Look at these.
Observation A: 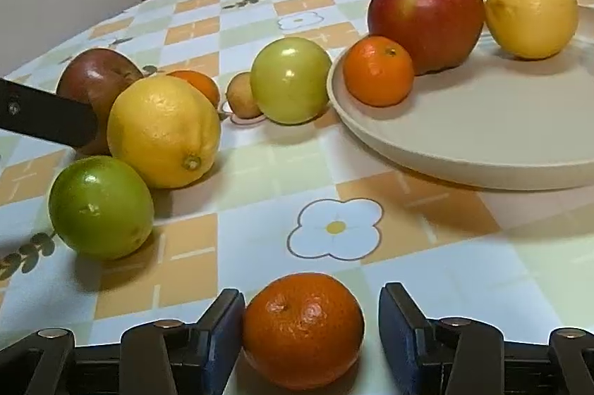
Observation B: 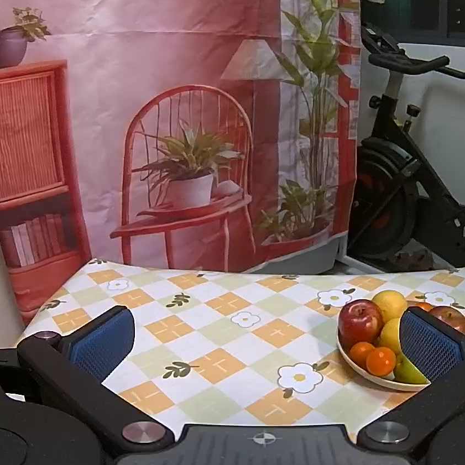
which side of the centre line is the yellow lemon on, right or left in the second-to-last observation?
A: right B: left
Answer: B: left
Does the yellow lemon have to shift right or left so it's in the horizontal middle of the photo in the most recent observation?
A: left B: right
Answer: A: left
